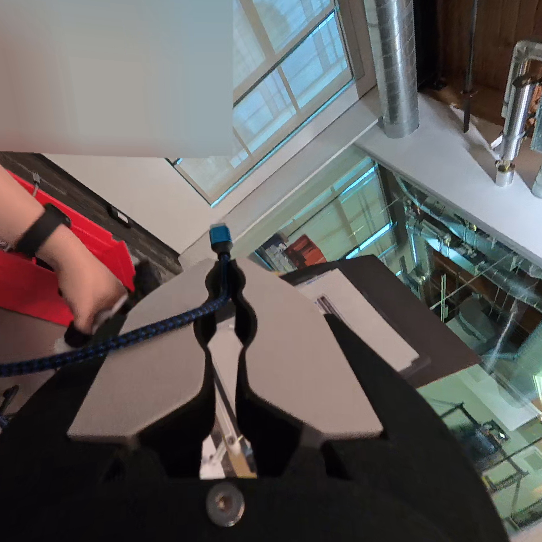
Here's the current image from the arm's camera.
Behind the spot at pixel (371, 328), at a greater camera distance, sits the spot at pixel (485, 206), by 2.31 m.
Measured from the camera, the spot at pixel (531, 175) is 2.84 m away.
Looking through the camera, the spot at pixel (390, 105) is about 3.20 m away.
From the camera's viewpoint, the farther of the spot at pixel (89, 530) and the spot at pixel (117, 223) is the spot at pixel (117, 223).
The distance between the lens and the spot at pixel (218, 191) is 3.71 m.
